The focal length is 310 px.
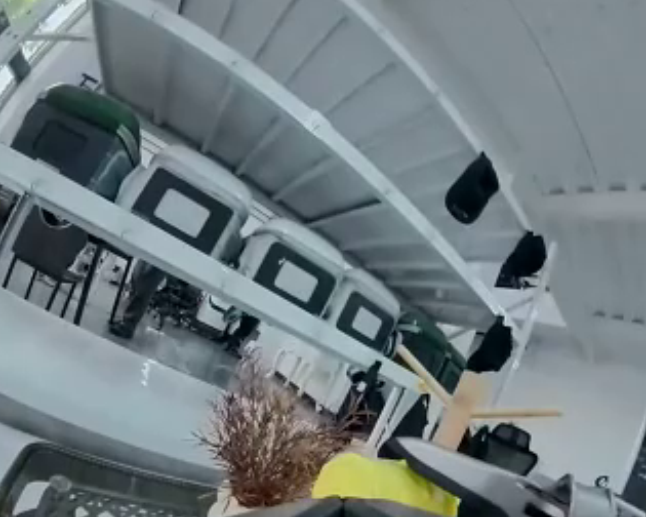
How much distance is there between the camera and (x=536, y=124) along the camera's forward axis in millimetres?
1848

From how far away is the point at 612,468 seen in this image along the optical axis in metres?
2.429

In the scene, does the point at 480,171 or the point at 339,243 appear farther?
the point at 339,243

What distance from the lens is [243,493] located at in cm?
29.4

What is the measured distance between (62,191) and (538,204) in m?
2.817

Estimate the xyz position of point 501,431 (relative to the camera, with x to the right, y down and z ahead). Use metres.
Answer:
(1.454, 1.316, 1.982)

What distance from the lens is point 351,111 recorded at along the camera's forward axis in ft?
4.106

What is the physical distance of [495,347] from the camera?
1.013 metres

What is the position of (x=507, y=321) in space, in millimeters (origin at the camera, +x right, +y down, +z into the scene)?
(749, 221, 1124)

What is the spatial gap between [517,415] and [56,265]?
2.055 m

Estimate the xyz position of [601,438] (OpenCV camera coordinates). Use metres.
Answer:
(3.789, 2.128, 2.758)

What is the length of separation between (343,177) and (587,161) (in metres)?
1.997

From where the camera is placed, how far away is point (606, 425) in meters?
2.821

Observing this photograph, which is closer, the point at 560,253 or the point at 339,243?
the point at 339,243

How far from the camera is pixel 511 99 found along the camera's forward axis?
1.815 m

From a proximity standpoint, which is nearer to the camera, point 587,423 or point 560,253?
point 560,253

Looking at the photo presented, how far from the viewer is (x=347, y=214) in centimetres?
110.9

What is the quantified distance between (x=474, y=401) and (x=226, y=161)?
120.0cm

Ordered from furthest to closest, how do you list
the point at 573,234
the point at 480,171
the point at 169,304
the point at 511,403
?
the point at 169,304
the point at 511,403
the point at 573,234
the point at 480,171

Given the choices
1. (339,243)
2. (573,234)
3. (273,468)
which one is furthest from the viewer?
(573,234)

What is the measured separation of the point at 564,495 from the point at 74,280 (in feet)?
7.465

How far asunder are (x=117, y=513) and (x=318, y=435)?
0.298 metres

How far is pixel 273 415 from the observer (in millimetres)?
322
